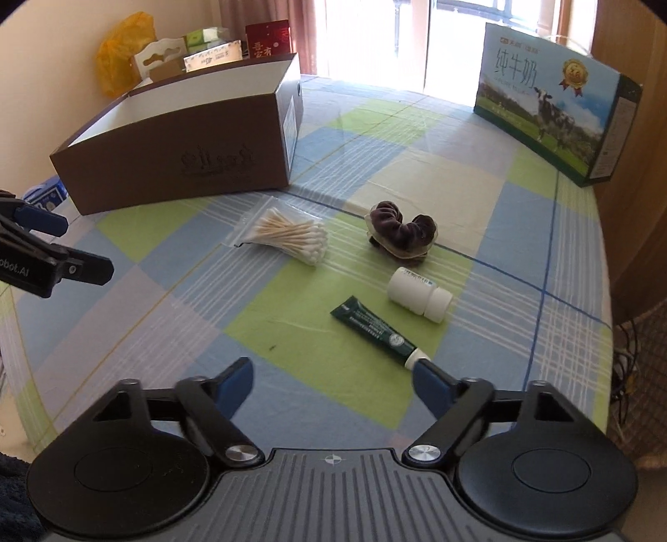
1. How long would a straight line from the dark purple scrunchie near column 402, row 232 to point column 372, row 363 be in centimeters? A rough figure will do. Number only. If it isn't there, say "can't see it".
11
2. Which of point column 338, row 442 and point column 226, row 233 is at the front, depth-wise?
point column 338, row 442
3. Point column 595, row 341 or point column 210, row 35: which one is farther away from the camera?
point column 210, row 35
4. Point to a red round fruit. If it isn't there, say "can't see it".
can't see it
5. What's the depth of the white pill bottle in this frame in centimeters? A rough figure will do. Number only. If it isn't there, say "can't see it".
22
